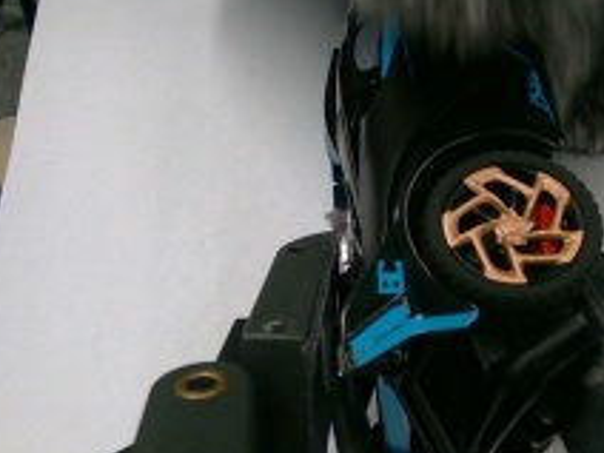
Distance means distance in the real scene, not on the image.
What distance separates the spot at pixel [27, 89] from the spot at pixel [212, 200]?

72 mm.

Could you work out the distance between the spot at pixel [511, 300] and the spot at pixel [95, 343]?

110 mm.

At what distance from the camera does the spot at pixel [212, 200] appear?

164 mm.

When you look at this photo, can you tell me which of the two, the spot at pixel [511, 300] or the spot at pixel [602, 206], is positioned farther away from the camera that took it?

The spot at pixel [602, 206].

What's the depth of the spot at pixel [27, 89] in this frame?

193 mm.

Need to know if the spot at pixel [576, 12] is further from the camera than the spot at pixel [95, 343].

Nope.

